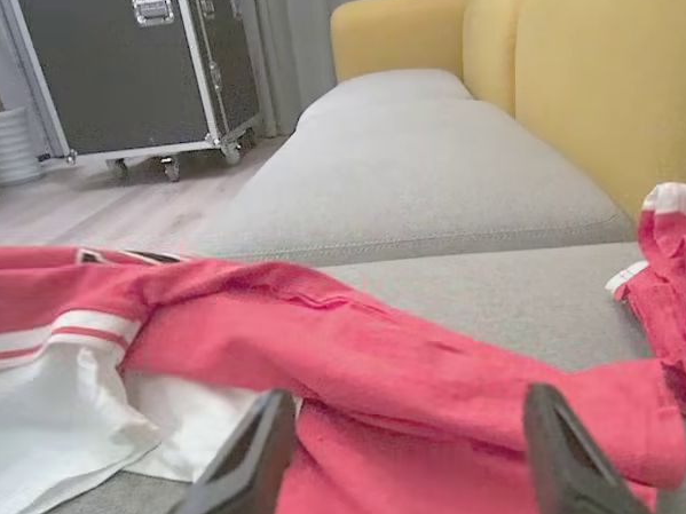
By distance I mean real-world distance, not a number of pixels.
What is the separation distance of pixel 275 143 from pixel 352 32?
2.913 ft

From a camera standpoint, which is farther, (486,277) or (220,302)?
(486,277)

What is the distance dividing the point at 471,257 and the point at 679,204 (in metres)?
0.185

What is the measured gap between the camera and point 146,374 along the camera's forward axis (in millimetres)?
270

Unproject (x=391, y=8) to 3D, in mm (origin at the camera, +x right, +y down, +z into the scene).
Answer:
(221, -1078, 2697)

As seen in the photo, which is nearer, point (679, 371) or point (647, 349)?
point (679, 371)

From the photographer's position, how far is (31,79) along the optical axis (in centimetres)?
378.5

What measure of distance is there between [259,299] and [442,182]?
514 millimetres

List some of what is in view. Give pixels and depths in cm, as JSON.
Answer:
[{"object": "garment", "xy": [378, 361], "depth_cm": 23.1}]

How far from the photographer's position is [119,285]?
0.911ft

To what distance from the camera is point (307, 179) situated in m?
0.843

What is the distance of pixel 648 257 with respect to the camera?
319mm

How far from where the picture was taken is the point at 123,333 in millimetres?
265

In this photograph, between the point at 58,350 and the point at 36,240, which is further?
the point at 36,240

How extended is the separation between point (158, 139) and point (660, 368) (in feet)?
8.890

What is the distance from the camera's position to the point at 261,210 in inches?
29.75

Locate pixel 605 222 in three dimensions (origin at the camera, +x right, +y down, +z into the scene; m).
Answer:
(0.306, -0.041, 0.650)

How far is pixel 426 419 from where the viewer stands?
0.689ft
